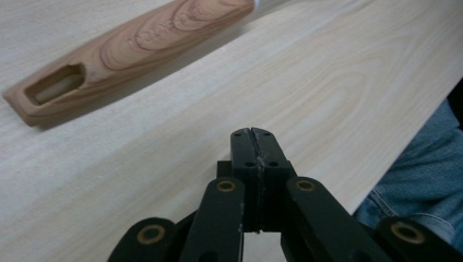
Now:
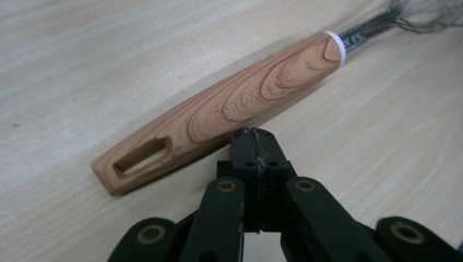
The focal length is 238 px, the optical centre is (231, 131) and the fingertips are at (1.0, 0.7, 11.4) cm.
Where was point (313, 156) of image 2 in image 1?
[234, 89]
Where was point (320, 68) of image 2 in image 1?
[232, 3]
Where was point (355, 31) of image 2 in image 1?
out of view
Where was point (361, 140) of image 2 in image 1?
[284, 78]
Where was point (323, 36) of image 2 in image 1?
out of view
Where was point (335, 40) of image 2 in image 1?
out of view
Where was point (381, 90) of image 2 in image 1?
[303, 36]
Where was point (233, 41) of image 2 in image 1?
out of view
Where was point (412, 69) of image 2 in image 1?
[333, 20]
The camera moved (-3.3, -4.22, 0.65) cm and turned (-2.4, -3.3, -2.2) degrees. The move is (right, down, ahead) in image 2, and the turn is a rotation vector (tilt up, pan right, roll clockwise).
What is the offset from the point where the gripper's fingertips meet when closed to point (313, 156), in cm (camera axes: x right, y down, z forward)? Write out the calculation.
In image 1: (234, 89)
Lens distortion: small
With the camera's turn undone = (234, 89) rotated by (2.4, 3.3, 2.2) degrees = (250, 79)
Disparity in y = 79 - 156 = -77 px
Pixels from centre = 79 - 131 = -52 px
Depth = (focal length * move down - pixels from centre * move ahead) / disparity = (238 * (-4.22) - (-52) * 0.65) / (-77) = (-1004.36 - (-33.8)) / (-77) = -970.56 / (-77) = 12.6 cm
Right of the camera = (x - centre x) * depth / focal length = (313 - 231) * 12.6 / 238 = 4.3 cm
Down from the camera = (y - centre y) * depth / focal length = (156 - 131) * 12.6 / 238 = 1.3 cm
Offset = (right, down, depth) - fingertips = (4.3, 1.3, 12.6) - (1.0, 0.7, 11.4) = (3.3, 0.6, 1.2) cm
Is that point where the fingertips would close? maybe
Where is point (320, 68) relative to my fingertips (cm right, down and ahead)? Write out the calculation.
In image 1: (232, 3)
Lens distortion: small
With the camera's turn undone = (232, 3) rotated by (2.4, 3.3, 2.2) degrees = (251, -10)
Disparity in y = -10 - 68 = -78 px
Pixels from centre = -10 - 131 = -141 px
Depth = (focal length * move down - pixels from centre * move ahead) / disparity = (238 * (-4.22) - (-141) * 0.65) / (-78) = (-1004.36 - (-91.65)) / (-78) = -912.71 / (-78) = 11.7 cm
Right of the camera = (x - centre x) * depth / focal length = (320 - 231) * 11.7 / 238 = 4.4 cm
Down from the camera = (y - centre y) * depth / focal length = (68 - 131) * 11.7 / 238 = -3.1 cm
Offset = (right, down, depth) - fingertips = (4.4, -3.1, 11.7) - (1.0, 0.7, 11.4) = (3.4, -3.8, 0.3) cm
Is that point where the fingertips would close? no
